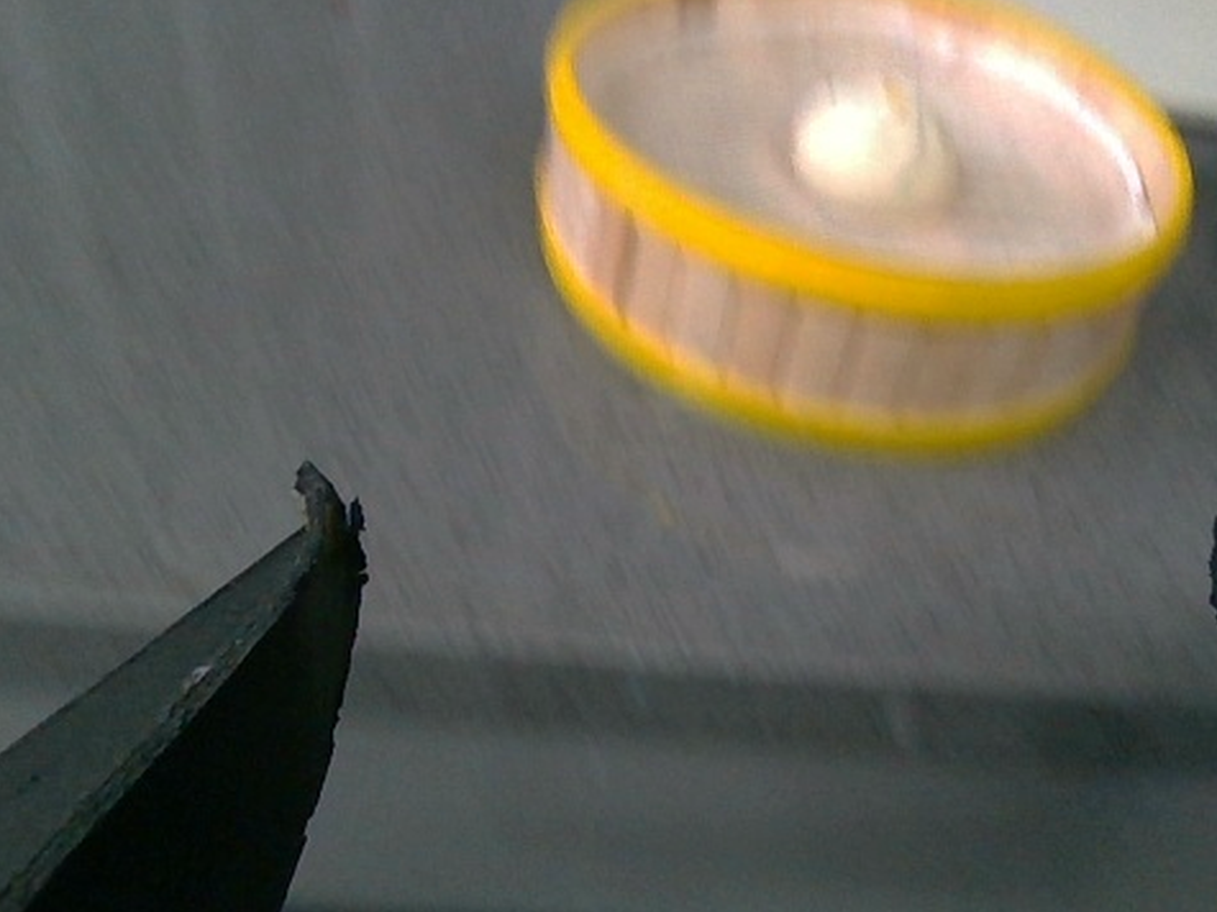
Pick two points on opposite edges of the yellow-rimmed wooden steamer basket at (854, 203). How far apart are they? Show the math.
True size: about 18.1 cm
Edge pixels: (548, 122), (1152, 283)
Size in the image = sqrt((1152 - 548)^2 + (283 - 122)^2) = 625 px
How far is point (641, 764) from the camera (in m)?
0.232
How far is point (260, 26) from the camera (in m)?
0.439
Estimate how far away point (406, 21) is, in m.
0.461
